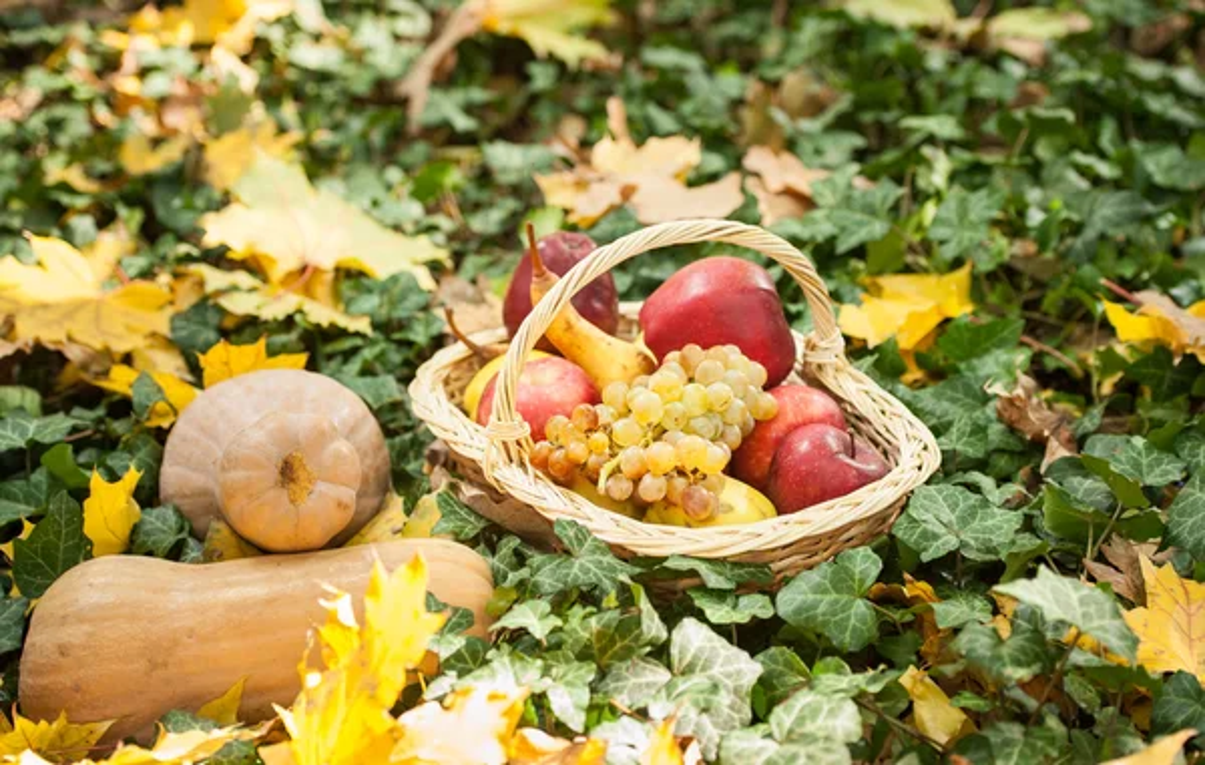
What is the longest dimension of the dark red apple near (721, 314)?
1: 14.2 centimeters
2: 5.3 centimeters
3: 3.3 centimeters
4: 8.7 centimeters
4
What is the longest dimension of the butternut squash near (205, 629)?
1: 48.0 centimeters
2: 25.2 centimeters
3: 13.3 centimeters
2
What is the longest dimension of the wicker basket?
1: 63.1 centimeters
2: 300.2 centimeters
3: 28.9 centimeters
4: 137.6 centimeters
3
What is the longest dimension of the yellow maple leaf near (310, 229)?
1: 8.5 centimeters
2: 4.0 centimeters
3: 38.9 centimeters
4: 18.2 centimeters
4
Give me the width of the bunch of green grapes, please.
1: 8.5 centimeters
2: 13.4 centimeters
1
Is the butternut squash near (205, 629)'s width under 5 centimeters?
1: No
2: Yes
1
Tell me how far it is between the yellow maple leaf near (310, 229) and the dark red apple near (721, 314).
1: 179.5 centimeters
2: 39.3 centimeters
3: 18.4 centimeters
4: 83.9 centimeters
2
